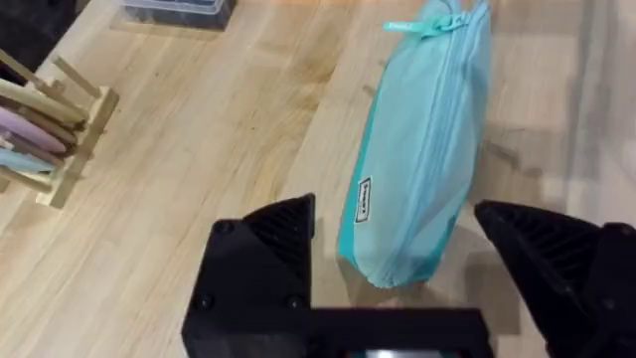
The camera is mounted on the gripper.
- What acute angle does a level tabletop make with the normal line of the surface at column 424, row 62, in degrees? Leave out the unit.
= 47
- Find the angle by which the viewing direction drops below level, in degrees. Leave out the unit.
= 66
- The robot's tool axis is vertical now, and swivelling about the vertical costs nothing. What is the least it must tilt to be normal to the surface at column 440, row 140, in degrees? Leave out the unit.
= 24
